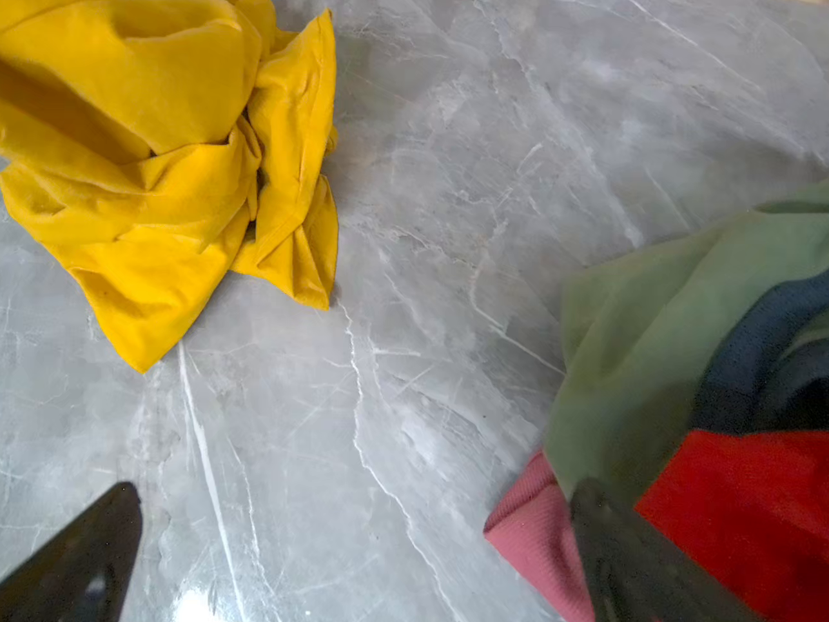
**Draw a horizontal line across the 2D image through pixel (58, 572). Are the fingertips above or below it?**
above

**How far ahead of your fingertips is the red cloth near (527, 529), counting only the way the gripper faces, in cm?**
6.1

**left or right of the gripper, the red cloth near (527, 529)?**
right

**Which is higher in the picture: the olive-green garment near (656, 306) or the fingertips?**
the olive-green garment near (656, 306)

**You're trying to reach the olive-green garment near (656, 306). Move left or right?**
right

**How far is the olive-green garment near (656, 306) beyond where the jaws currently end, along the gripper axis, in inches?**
3.4

